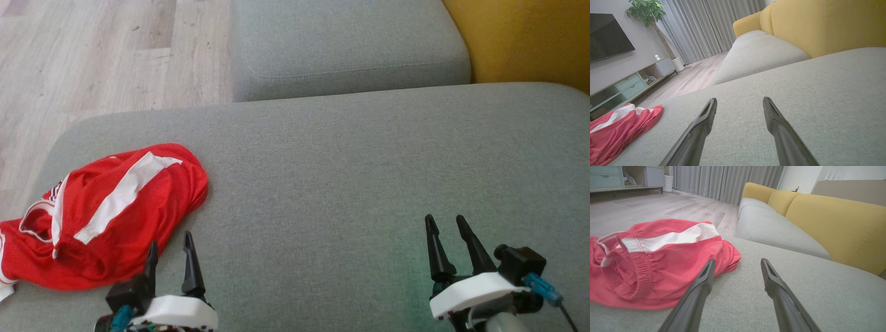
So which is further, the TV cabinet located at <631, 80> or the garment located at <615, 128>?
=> TV cabinet
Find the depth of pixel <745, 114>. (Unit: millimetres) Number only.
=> 257
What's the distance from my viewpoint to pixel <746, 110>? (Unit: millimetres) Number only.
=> 267
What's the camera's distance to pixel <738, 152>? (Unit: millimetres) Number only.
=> 192
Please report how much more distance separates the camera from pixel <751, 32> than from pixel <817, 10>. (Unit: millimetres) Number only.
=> 1951
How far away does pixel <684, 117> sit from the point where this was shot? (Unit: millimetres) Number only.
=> 339
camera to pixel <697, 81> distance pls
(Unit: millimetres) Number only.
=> 1970
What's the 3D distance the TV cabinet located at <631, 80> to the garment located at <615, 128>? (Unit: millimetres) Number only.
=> 2204
